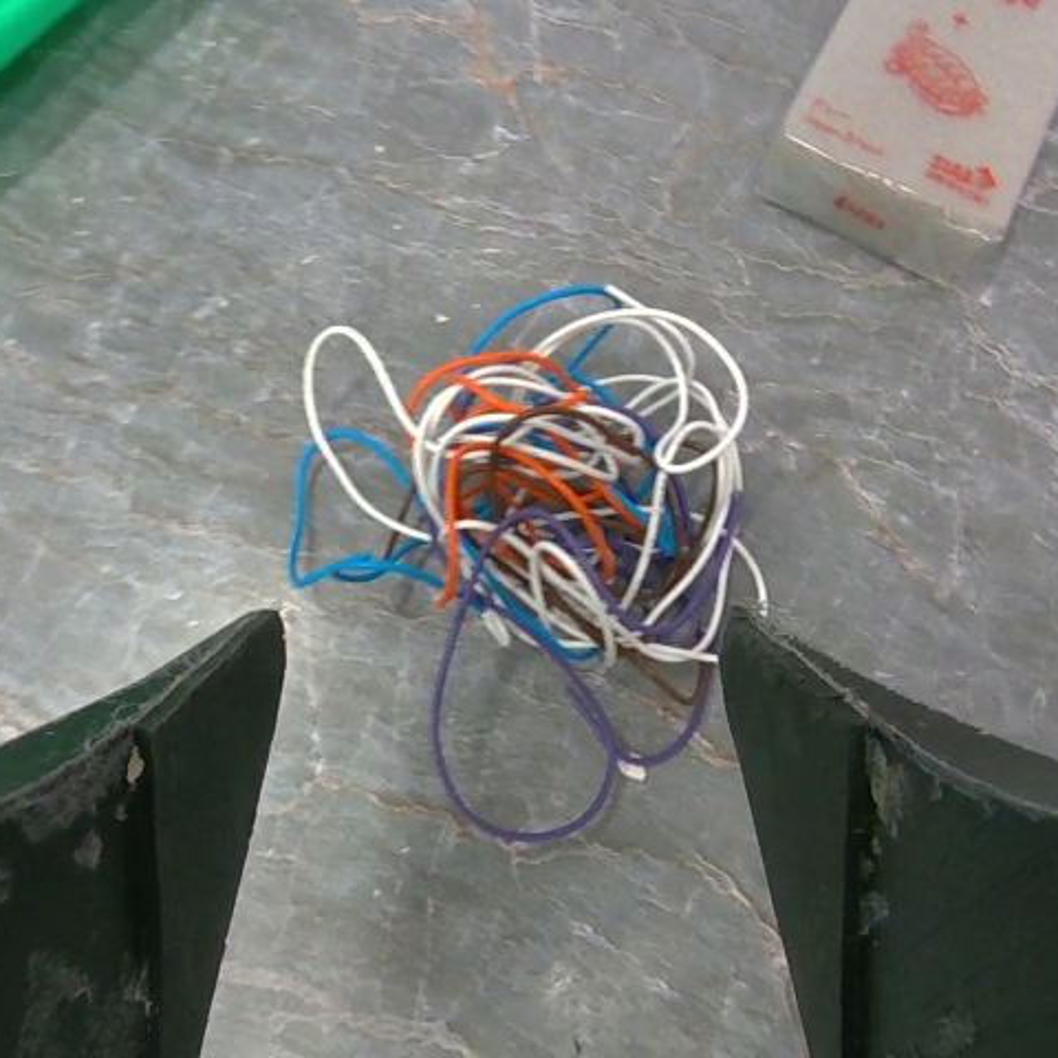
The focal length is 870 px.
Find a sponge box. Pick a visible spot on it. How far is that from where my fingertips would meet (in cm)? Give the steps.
Where the fingertips would meet: at (498, 636), depth: about 14.9 cm
Sponge box: at (904, 148), depth: about 24.1 cm
Forward = object depth - fingertip depth = 24.1 - 14.9 = 9.2 cm
Right of the fingertips: about 11.3 cm
Down from the fingertips: about -12.6 cm
Distance = sqrt(forward^2 + right^2 + down^2) = sqrt(9.2^2 + 11.3^2 + (-12.6)^2) = 19.3 cm
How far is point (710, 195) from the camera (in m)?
0.267
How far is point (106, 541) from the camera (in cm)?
22.7
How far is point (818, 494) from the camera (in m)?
0.240
